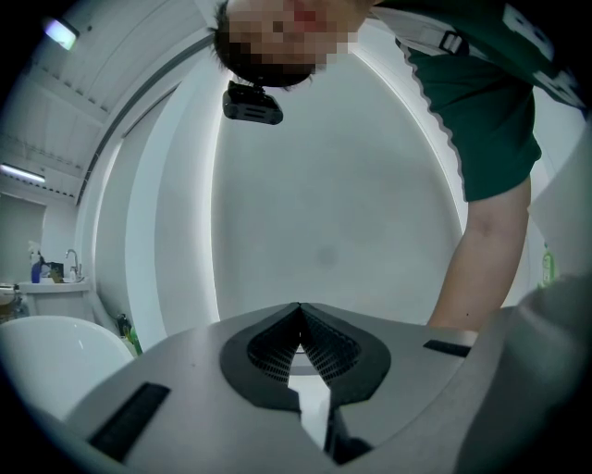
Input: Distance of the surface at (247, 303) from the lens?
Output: 34.6 centimetres
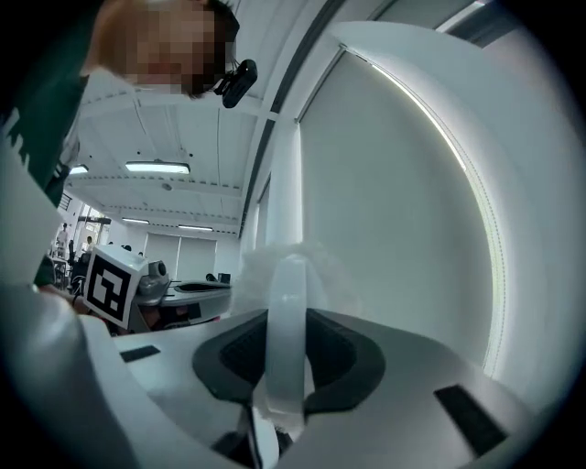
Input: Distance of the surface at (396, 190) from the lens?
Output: 30.6 centimetres
